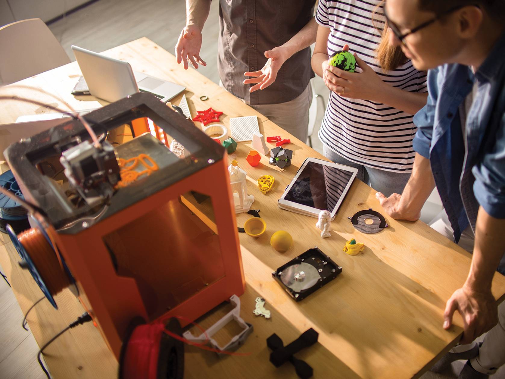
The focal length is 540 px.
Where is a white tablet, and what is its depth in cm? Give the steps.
Pixel: (317, 188)
Edge pixels: (279, 206), (357, 169)
Size in the image = √((357 − 279)² + (206 − 169)²) = 86 px
Physical size ≈ 23.5 cm
Distance = focal length × physical size ÷ size in the image = 540 × 23.5 ÷ 86 = 147.6 cm
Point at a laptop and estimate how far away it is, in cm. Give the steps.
Pixel: (119, 78)
Edge pixels: (79, 65), (176, 95)
Size in the image = √((176 − 79)² + (95 − 65)²) = 102 px
Physical size ≈ 33.7 cm
Distance = focal length × physical size ÷ size in the image = 540 × 33.7 ÷ 102 = 178.4 cm
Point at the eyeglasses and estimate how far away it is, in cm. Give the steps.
Pixel: (418, 27)
Edge pixels: (392, 30), (476, 6)
Size in the image = √((476 − 392)² + (30 − 6)²) = 87 px
Physical size ≈ 17.4 cm
Distance = focal length × physical size ÷ size in the image = 540 × 17.4 ÷ 87 = 108.0 cm
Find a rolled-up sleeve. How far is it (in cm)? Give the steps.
Pixel: (426, 117)
Edge pixels: (421, 154), (435, 68)
Size in the image = √((435 − 421)² + (154 − 68)²) = 87 px
Physical size ≈ 20.4 cm
Distance = focal length × physical size ÷ size in the image = 540 × 20.4 ÷ 87 = 126.6 cm
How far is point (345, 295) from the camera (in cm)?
124.6
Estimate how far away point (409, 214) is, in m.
1.372
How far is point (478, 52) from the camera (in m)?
1.026
